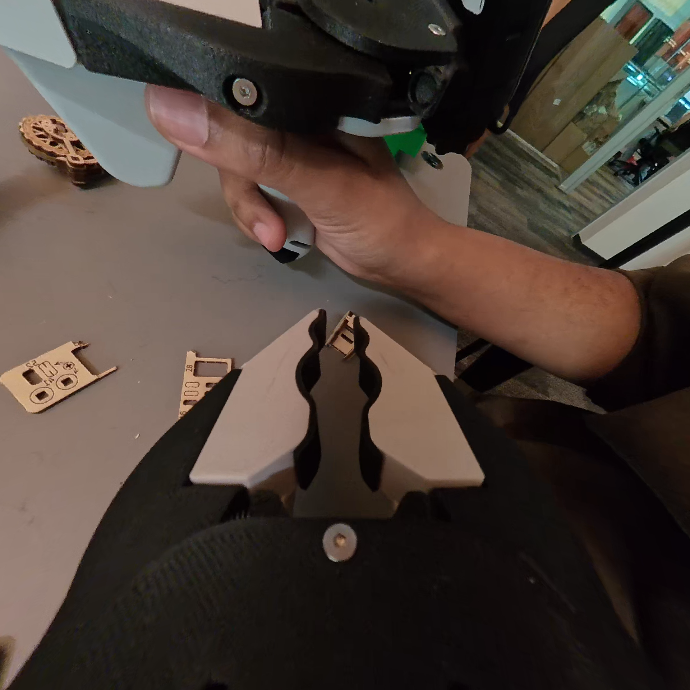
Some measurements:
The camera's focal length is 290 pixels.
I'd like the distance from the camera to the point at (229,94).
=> 6.9 centimeters
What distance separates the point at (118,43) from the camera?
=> 6.3 centimeters
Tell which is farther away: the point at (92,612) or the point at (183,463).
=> The point at (183,463)
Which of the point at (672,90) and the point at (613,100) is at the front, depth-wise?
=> The point at (672,90)
